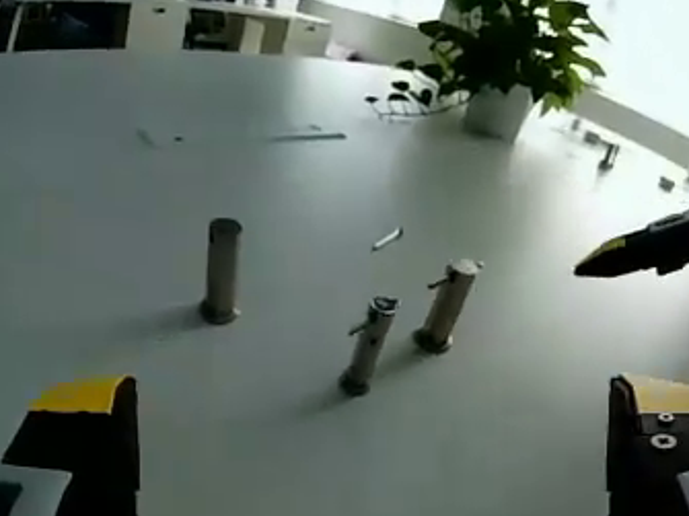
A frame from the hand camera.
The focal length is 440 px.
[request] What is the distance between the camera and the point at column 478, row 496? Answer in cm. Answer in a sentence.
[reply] In this image, the depth of the point at column 478, row 496 is roughly 20 cm.
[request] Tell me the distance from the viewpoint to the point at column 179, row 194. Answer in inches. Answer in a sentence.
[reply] In camera coordinates, the point at column 179, row 194 has a depth of 15 in.
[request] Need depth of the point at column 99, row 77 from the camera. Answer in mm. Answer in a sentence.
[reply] In camera coordinates, the point at column 99, row 77 has a depth of 626 mm.
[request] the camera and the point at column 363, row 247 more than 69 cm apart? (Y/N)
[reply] N
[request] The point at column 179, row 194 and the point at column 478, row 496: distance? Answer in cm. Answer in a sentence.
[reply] Taking depth into account, the point at column 179, row 194 and the point at column 478, row 496 are 34 cm apart.
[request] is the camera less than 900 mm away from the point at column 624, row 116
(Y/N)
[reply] N
